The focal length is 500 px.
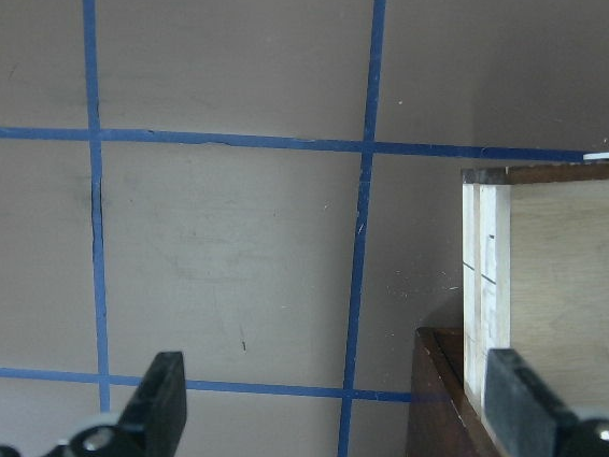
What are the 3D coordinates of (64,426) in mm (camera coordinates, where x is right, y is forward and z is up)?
(-241, 498, -198)

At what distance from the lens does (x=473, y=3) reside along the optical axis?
0.410 meters

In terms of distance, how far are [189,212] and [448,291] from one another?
24.5 centimetres

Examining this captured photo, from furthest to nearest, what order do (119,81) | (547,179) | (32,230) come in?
(32,230) > (119,81) > (547,179)

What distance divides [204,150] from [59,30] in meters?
0.155

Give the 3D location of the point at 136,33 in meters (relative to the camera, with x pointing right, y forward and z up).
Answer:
(-0.141, 0.419, 0.163)

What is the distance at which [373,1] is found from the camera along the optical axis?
41.1 cm

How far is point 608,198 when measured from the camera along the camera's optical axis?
32.6 cm

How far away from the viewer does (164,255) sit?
18.07 inches

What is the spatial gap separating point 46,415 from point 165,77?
0.351 m

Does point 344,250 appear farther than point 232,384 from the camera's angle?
No

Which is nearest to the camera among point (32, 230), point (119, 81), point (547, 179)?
point (547, 179)

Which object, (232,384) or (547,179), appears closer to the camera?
(547,179)

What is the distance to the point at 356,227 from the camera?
1.476 ft

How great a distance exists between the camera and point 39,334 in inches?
18.82

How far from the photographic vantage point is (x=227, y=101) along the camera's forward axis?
1.409 ft

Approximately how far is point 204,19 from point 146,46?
54 millimetres

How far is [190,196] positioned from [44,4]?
198mm

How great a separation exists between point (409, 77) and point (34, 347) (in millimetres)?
428

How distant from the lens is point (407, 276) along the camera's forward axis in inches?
18.05

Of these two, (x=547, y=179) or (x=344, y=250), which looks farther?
(x=344, y=250)

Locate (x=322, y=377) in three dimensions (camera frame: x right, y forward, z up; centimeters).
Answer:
(1.7, 48.1, -14.3)

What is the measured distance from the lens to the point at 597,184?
12.81 inches
